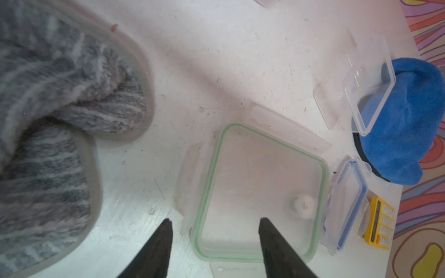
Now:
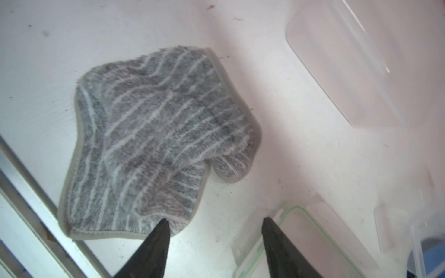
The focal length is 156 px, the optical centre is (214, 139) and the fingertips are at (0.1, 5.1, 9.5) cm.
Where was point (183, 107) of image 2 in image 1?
out of view
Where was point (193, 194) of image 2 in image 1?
[75, 181]
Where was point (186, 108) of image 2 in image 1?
out of view
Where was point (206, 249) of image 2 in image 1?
[143, 229]
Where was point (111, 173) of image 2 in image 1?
out of view
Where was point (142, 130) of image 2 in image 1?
out of view
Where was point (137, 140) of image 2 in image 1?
out of view
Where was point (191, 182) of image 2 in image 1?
[59, 167]
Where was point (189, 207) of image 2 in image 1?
[79, 199]
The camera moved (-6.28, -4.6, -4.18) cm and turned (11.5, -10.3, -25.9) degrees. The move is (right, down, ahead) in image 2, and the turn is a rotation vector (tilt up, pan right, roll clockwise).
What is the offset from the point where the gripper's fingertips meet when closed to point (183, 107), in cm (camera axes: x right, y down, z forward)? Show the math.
In image 1: out of view, so can't triangulate
Estimated depth: about 13.5 cm
Right of the camera: about -2.7 cm
Down from the camera: about -2.6 cm
Offset = (right, down, depth) - fingertips = (-2.7, -2.6, 13.5) - (0.1, 5.1, 9.5) = (-2.8, -7.7, 4.0) cm
Would the fingertips close on that exact spot? no
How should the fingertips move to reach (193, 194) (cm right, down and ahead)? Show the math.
In image 1: (75, 181)
Lens distortion: small
Without the rotation = (75, 181) rotated by (-11.5, 10.3, 25.9) degrees = (105, 153)
Disparity in x = 105 - 193 = -88 px
Pixels from centre = 105 - 214 = -109 px
Depth = (focal length * move right - pixels from centre * move ahead) / disparity = (156 * (-6.28) - (-109) * (-4.18)) / (-88) = (-979.68 - 455.62) / (-88) = -1435.3 / (-88) = 16.3 cm
Right of the camera: about -2.3 cm
Down from the camera: about 5.5 cm
Offset = (right, down, depth) - fingertips = (-2.3, 5.5, 16.3) - (0.1, 5.1, 9.5) = (-2.4, 0.4, 6.8) cm
Would the fingertips close on that exact spot? no
